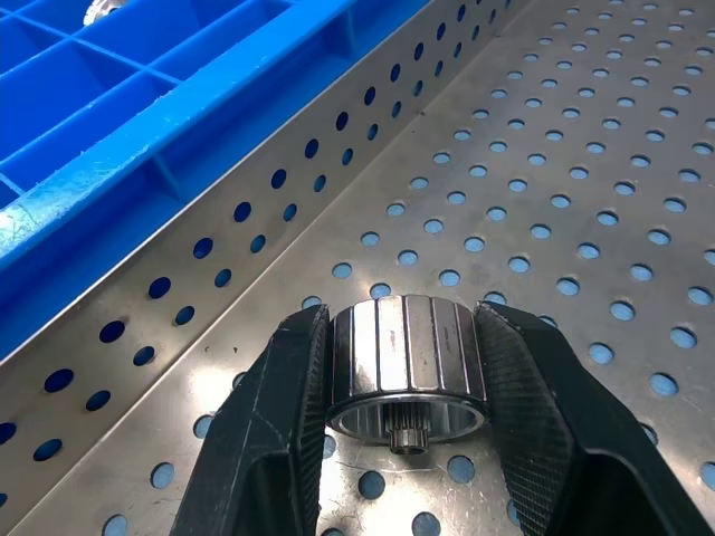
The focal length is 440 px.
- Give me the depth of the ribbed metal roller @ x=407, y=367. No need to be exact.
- About 0.08 metres
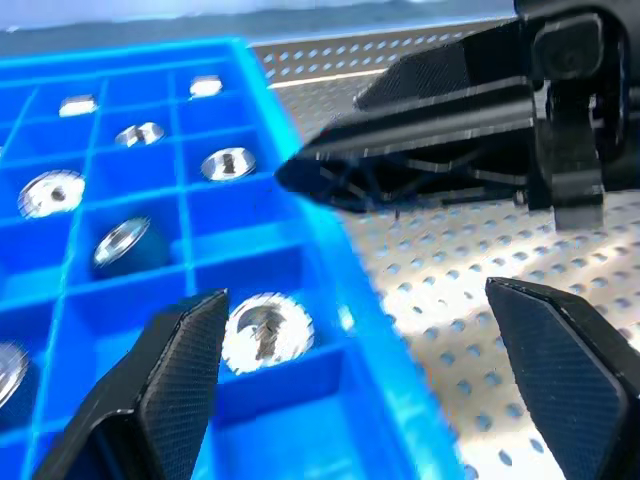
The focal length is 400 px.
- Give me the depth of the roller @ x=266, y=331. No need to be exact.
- About 0.17 metres
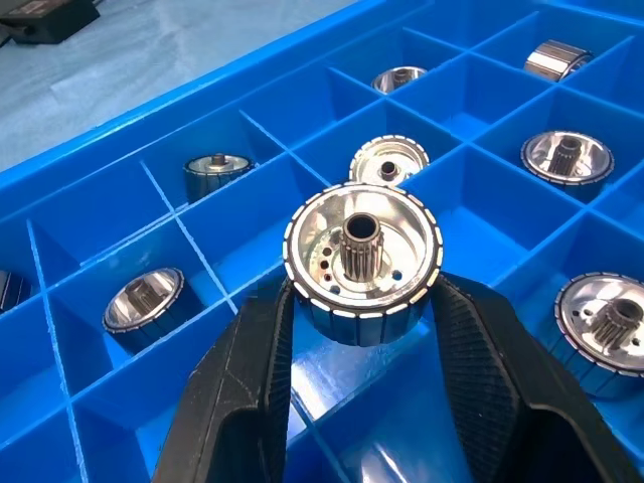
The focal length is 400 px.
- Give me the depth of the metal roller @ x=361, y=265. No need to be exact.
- About 0.09 metres
